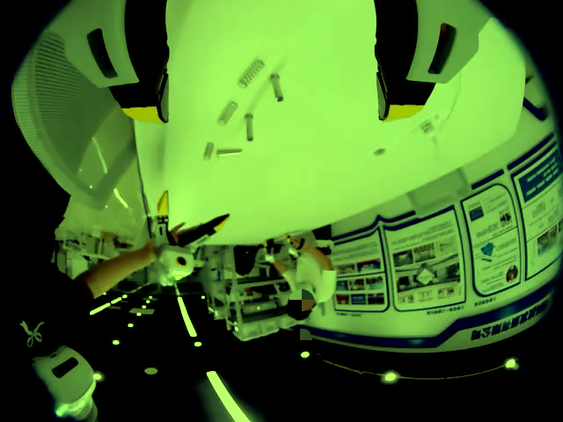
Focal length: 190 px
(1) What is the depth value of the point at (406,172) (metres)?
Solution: About 0.61 meters.
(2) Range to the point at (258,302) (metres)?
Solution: About 3.30 meters.
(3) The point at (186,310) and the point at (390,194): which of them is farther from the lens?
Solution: The point at (186,310).
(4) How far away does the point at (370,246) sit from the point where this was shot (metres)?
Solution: About 2.16 meters.
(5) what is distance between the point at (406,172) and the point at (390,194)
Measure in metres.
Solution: About 0.27 meters.
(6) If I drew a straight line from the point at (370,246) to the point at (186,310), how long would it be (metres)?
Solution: About 5.22 meters.
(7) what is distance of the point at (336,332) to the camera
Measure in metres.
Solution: About 2.36 meters.
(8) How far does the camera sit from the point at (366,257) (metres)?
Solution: About 2.20 meters.
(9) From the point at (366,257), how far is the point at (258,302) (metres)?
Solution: About 2.25 meters.
